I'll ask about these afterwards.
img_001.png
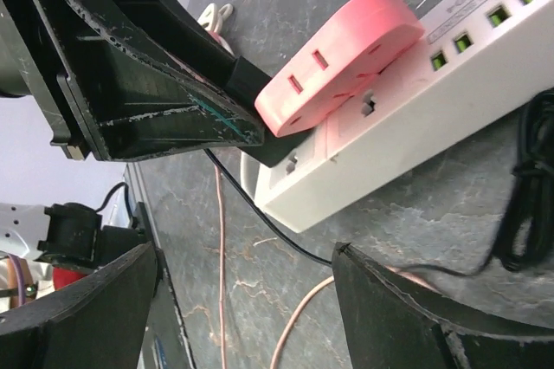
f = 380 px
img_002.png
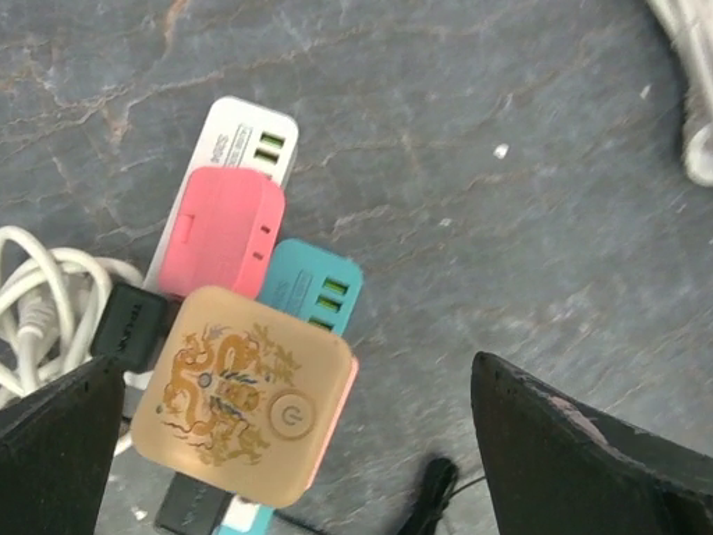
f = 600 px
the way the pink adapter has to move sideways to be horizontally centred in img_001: left.
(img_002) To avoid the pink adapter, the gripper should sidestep right.
